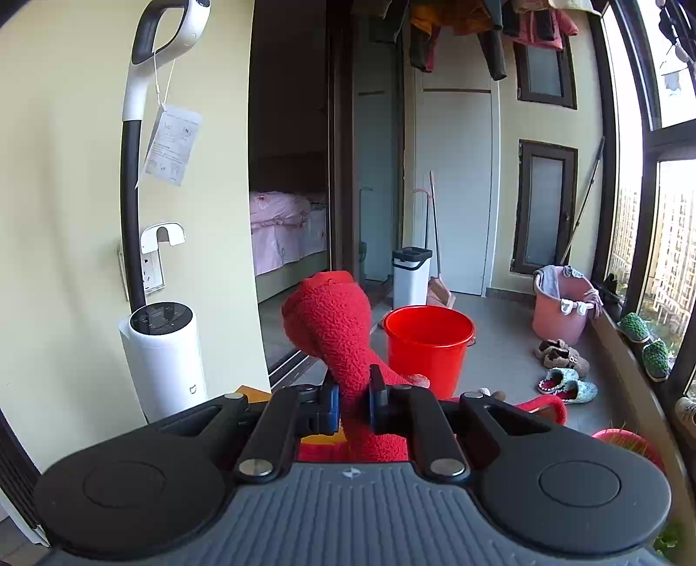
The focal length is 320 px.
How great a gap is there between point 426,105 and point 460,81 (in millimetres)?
320

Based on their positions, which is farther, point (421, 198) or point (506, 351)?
point (421, 198)

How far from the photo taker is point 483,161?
2.011 metres

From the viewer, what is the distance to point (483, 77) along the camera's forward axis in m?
1.777

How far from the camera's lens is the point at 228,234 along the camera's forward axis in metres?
0.770

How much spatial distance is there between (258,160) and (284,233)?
498 millimetres

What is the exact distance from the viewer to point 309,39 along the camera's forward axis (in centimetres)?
159.9

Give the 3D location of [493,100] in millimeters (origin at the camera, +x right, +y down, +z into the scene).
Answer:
(989, -1362, 1812)

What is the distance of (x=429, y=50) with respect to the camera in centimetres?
133.2

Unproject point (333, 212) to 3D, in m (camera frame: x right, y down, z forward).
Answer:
(-0.089, -0.417, 1.572)

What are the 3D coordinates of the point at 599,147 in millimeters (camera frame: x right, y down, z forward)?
(1703, -1027, 1577)

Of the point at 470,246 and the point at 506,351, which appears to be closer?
the point at 506,351

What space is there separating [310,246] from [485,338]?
1.406 m

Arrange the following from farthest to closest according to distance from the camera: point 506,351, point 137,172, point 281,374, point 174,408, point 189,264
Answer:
1. point 506,351
2. point 281,374
3. point 189,264
4. point 174,408
5. point 137,172

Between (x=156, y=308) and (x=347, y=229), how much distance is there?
1.262 meters

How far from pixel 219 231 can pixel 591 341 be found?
1981mm

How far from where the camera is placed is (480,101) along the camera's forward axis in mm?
1856

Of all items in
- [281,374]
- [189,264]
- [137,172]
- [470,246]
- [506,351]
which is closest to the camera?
[137,172]

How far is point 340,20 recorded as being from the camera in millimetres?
1190

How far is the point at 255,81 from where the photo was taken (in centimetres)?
169.8

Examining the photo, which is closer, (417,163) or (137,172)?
(137,172)

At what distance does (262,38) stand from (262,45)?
51 mm

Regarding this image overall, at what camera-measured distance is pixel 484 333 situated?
1766 mm
